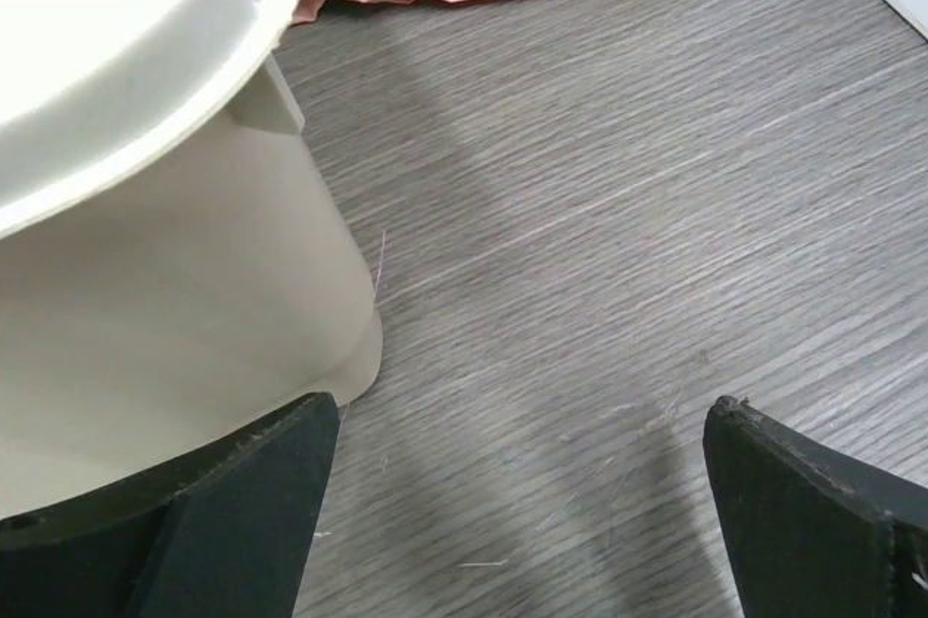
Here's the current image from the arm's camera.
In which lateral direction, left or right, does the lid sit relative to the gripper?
left
